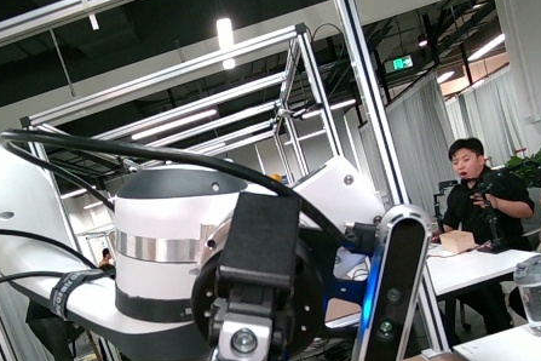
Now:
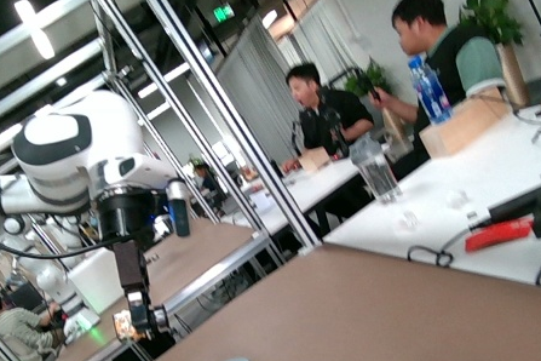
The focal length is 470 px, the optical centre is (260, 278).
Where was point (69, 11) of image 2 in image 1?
[265, 45]
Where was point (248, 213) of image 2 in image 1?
hidden
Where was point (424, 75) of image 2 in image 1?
out of view
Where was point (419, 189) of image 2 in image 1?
out of view
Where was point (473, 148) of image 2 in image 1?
out of view
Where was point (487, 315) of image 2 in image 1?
out of view
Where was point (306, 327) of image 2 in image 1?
out of view
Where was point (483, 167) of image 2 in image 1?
out of view
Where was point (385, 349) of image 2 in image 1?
out of view
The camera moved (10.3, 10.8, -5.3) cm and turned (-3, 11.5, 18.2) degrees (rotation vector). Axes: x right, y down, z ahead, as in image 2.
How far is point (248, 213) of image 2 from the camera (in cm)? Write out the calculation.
Match in image 1: hidden, so can't triangulate
Depth ~ 213.2 cm
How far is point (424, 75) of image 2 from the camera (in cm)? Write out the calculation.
Match in image 1: out of view, so can't triangulate
Depth ~ 140.6 cm
